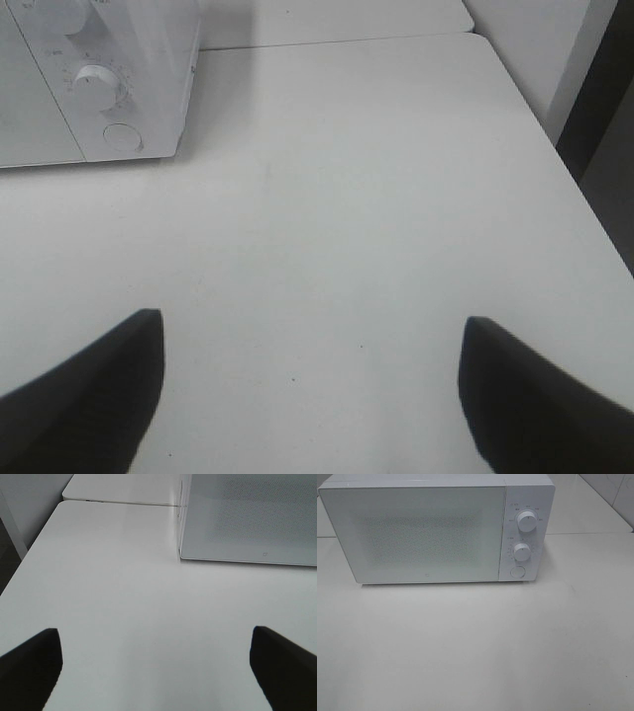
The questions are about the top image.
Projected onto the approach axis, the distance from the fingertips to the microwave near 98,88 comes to 352mm.
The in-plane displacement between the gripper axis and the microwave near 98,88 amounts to 184mm left and 23mm up.
